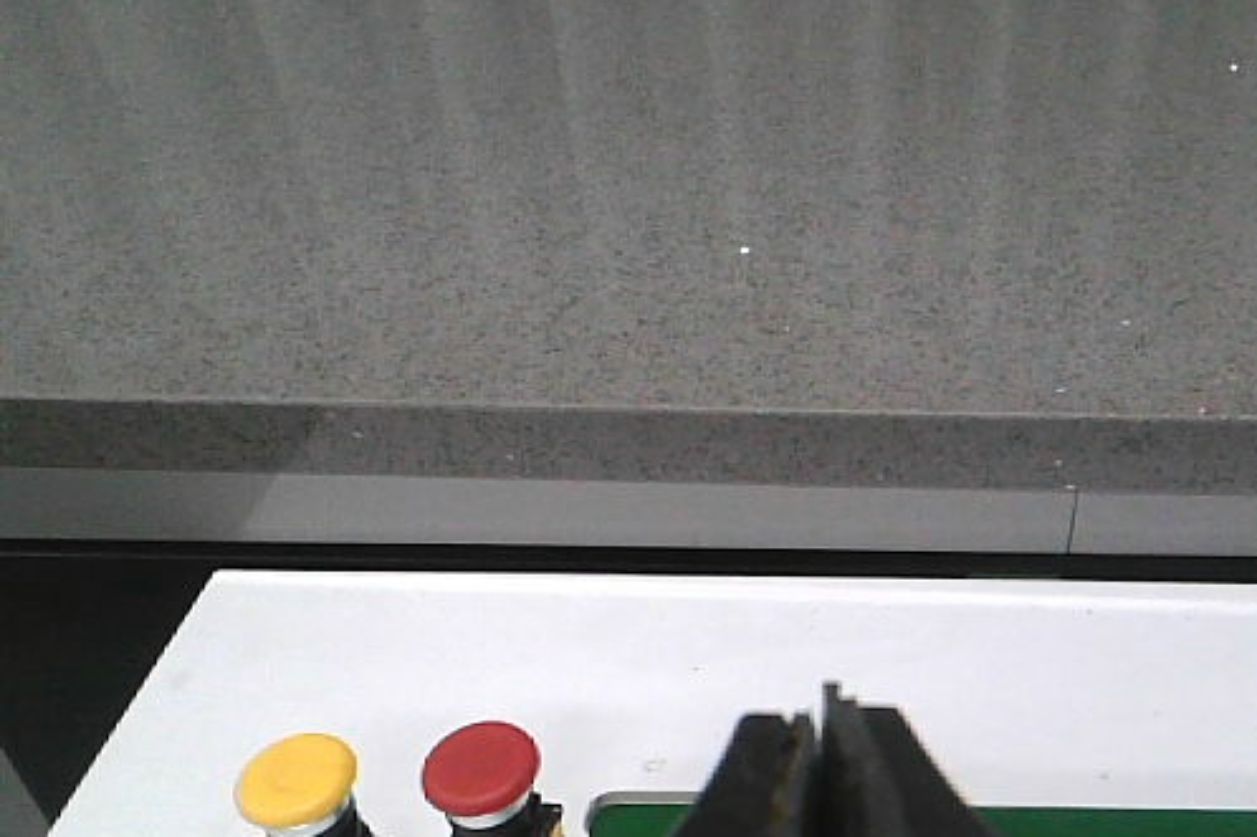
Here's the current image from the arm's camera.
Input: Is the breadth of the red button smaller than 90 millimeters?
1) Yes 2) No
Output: 1)
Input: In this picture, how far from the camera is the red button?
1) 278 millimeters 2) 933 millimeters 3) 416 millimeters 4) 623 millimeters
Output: 3)
